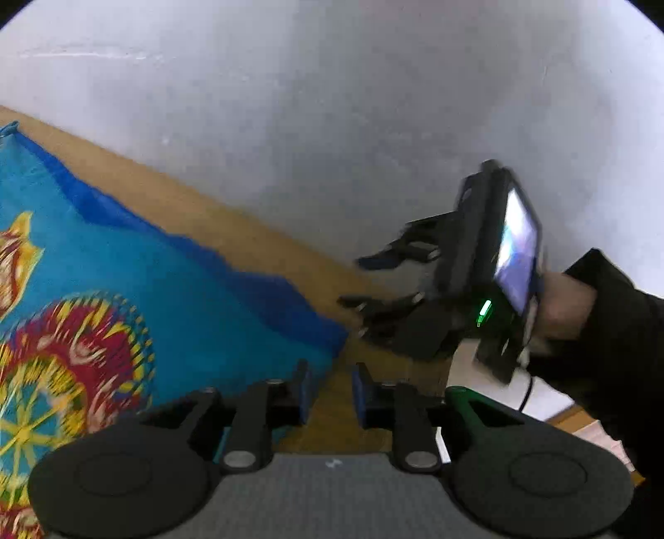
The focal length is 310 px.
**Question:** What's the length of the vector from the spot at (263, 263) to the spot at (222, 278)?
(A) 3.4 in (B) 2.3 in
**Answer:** B

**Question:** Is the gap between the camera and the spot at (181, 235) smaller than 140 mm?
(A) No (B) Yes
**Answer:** A

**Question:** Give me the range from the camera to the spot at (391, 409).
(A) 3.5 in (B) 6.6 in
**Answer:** A

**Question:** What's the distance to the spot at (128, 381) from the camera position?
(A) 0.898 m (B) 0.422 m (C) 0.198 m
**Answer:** C

